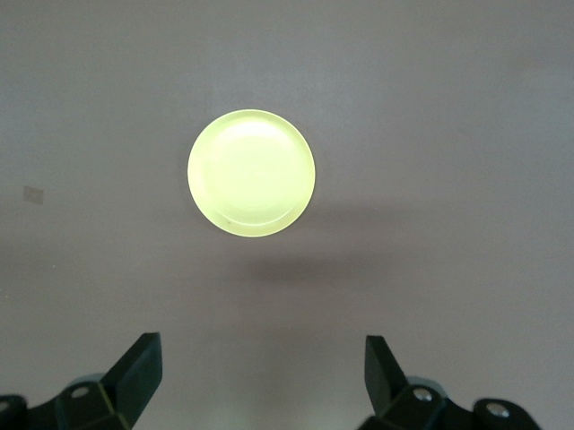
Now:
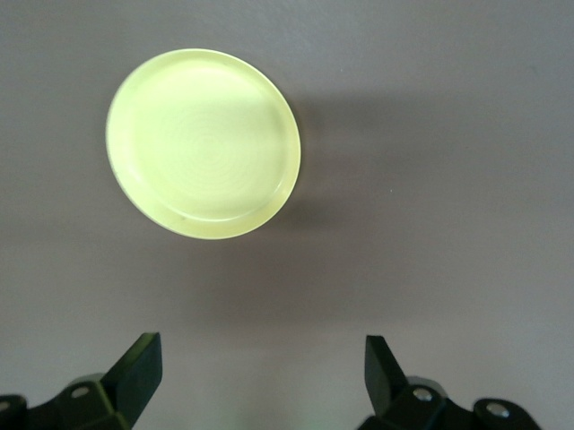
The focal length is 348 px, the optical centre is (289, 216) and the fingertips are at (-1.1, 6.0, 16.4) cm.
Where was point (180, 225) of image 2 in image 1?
[226, 226]
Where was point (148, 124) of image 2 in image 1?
[216, 155]
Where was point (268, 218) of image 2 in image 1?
[288, 224]
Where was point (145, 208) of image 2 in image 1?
[204, 212]
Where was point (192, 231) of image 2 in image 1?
[234, 230]
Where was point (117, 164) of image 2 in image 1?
[191, 180]
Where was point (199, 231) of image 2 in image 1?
[239, 231]
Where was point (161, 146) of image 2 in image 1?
[222, 170]
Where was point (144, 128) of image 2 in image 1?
[213, 157]
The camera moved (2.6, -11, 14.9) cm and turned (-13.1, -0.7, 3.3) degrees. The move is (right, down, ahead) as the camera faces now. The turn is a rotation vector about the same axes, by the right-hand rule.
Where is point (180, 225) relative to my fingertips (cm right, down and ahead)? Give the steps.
Match in image 1: (226, 226)
Lens distortion: small
Without the rotation = (226, 226) rotated by (13.1, 0.7, -3.3) degrees = (228, 149)
Disparity in y = 149 − 225 = -76 px
Pixels from centre = 149 − 216 = -67 px
Depth = (focal length × move down − pixels from centre × move ahead) / disparity = (348 × (-11) − (-67) × 14.9) / (-76) = (-3828 − (-998.3)) / (-76) = -2829.7 / (-76) = 37.2 cm
Right of the camera = (x − centre x) × depth / focal length = (180 − 289) × 37.2 / 348 = -11.7 cm
Down from the camera = (y − centre y) × depth / focal length = (225 − 216) × 37.2 / 348 = 1.0 cm
Offset = (right, down, depth) − fingertips = (-11.7, 1.0, 37.2) − (-1.1, 6.0, 16.4) = (-10.6, -5.0, 20.8) cm
Would closing now pinch that exact spot? no
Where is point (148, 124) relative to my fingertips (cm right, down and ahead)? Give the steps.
Match in image 1: (216, 155)
Lens distortion: small
Without the rotation = (216, 155) rotated by (13.1, 0.7, -3.3) degrees = (210, 73)
Disparity in x = 210 − 148 = 62 px
Pixels from centre = 210 − 289 = -79 px
Depth = (focal length × move right − pixels from centre × move ahead) / disparity = (348 × 2.6 − (-79) × 14.9) / 62 = (904.8 − (-1177.1)) / 62 = 2081.9 / 62 = 33.6 cm
Right of the camera = (x − centre x) × depth / focal length = (148 − 289) × 33.6 / 348 = -13.6 cm
Down from the camera = (y − centre y) × depth / focal length = (124 − 216) × 33.6 / 348 = -8.9 cm
Offset = (right, down, depth) − fingertips = (-13.6, -8.9, 33.6) − (-1.1, 6.0, 16.4) = (-12.5, -14.9, 17.2) cm
Would closing now pinch that exact spot? no
